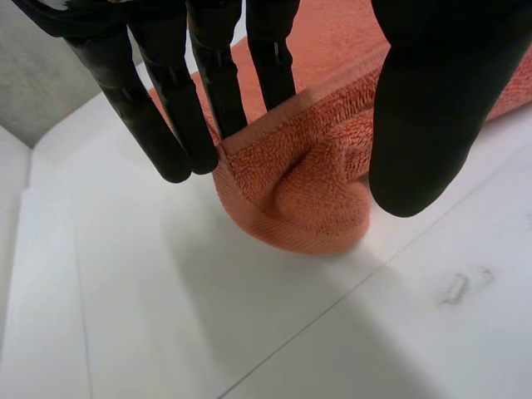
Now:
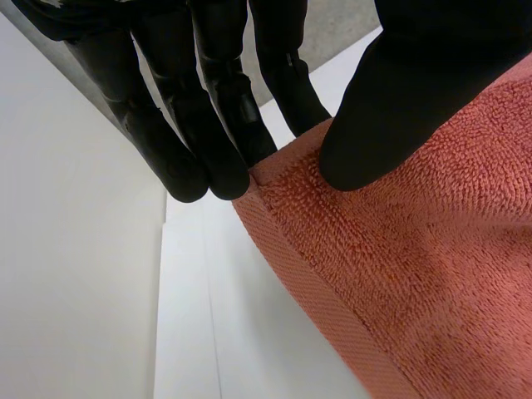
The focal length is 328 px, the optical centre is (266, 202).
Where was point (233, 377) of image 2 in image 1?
[103, 322]
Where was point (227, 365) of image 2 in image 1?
[95, 312]
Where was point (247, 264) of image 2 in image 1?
[121, 207]
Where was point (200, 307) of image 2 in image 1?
[65, 263]
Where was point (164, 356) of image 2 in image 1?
[16, 327]
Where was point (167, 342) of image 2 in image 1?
[22, 311]
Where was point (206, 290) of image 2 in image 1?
[73, 244]
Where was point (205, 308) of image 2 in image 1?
[71, 262]
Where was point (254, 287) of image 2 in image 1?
[129, 226]
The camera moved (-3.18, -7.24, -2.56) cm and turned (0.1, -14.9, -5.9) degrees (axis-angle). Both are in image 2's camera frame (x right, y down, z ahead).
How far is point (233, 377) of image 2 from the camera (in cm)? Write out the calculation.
In image 1: (103, 322)
Lens distortion: small
Corrected for the turn = (103, 322) rotated by (-0.1, 14.9, 5.9) degrees = (189, 300)
Parallax in y = 300 − 377 = -77 px
Pixels from centre = 300 − 202 = 98 px
Depth = (focal length × move down − pixels from centre × move ahead) ÷ parallax = (328 × (-7.24) − 98 × (-2.56)) ÷ (-77) = (-2374.72 − (-250.88)) ÷ (-77) = -2123.84 ÷ (-77) = 27.6 cm
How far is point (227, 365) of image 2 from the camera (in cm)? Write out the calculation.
In image 1: (95, 312)
Lens distortion: small
Corrected for the turn = (95, 312) rotated by (-0.1, 14.9, 5.9) degrees = (183, 290)
Parallax in y = 290 − 365 = -75 px
Pixels from centre = 290 − 202 = 88 px
Depth = (focal length × move down − pixels from centre × move ahead) ÷ parallax = (328 × (-7.24) − 88 × (-2.56)) ÷ (-75) = (-2374.72 − (-225.28)) ÷ (-75) = -2149.44 ÷ (-75) = 28.7 cm
